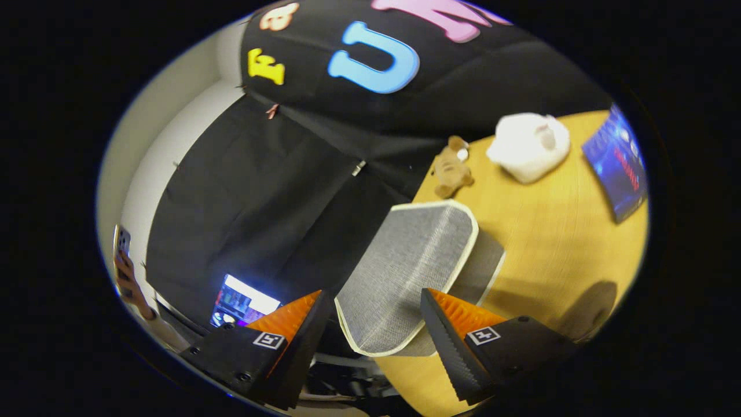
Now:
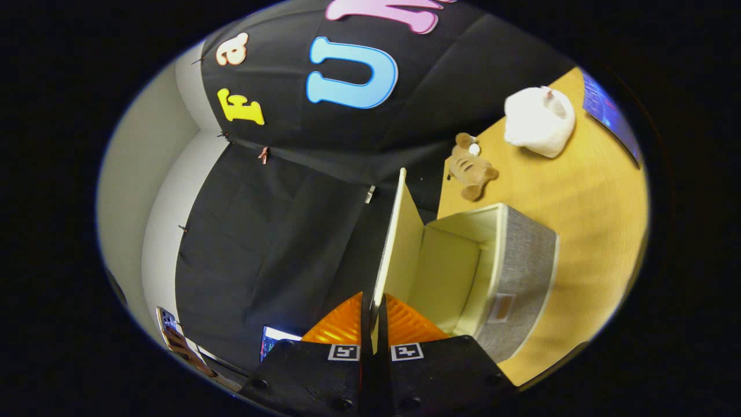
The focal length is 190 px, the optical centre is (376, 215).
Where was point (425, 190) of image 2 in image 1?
[410, 179]
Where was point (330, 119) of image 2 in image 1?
[343, 94]
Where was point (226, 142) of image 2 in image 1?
[241, 93]
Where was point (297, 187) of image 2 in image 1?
[294, 147]
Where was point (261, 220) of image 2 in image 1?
[251, 172]
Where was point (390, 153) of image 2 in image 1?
[389, 136]
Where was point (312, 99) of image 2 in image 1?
[332, 74]
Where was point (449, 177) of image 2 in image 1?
[433, 173]
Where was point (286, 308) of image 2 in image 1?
[252, 260]
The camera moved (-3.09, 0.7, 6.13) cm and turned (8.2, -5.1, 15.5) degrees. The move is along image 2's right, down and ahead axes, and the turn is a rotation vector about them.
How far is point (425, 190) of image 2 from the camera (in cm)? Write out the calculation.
Same point in image 1: (410, 179)
Lens distortion: small
Without the rotation = (410, 179) rotated by (-8.2, 5.1, -15.5) degrees = (419, 196)
Parallax in x = 419 − 425 = -6 px, too small to triangulate
Depth ≈ 99.7 cm
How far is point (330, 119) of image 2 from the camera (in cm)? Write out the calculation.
Same point in image 1: (343, 94)
Lens distortion: too large to triangulate
Depth ≈ 71.1 cm
